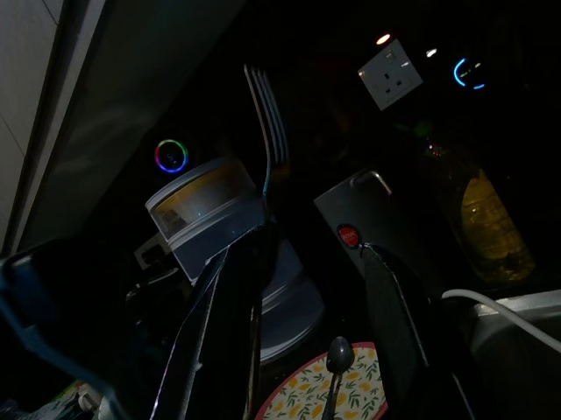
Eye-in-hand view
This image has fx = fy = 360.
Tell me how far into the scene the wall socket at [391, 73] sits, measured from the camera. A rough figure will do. ~23 in
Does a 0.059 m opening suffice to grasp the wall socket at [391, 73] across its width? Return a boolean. False
